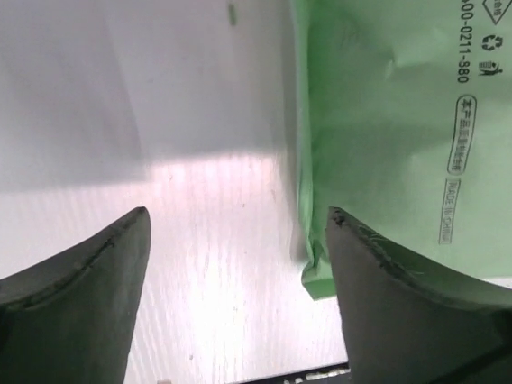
tool tip to the green bag at pixel 461,45, distance please 0.096 m.
